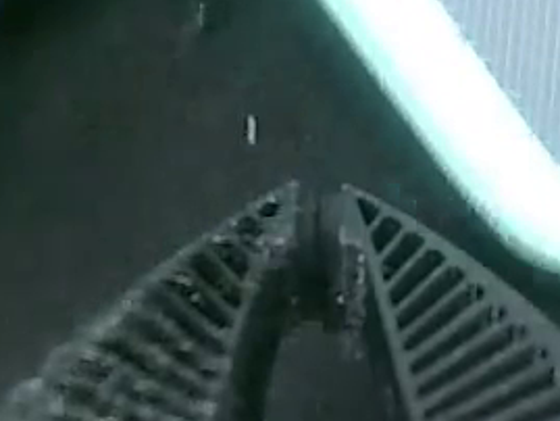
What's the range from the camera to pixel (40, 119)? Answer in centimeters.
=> 16
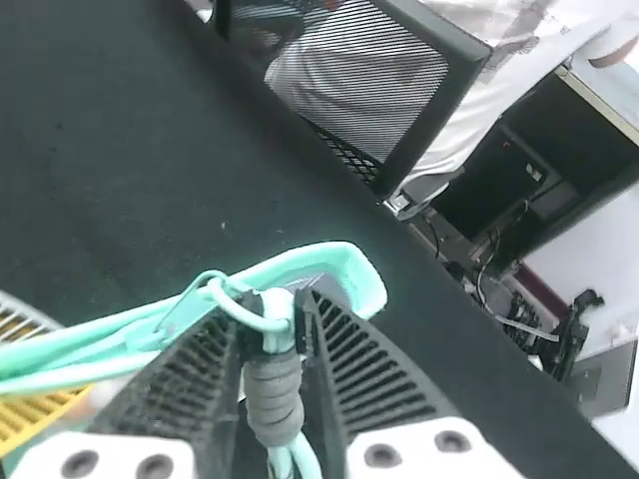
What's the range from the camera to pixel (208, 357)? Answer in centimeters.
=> 10
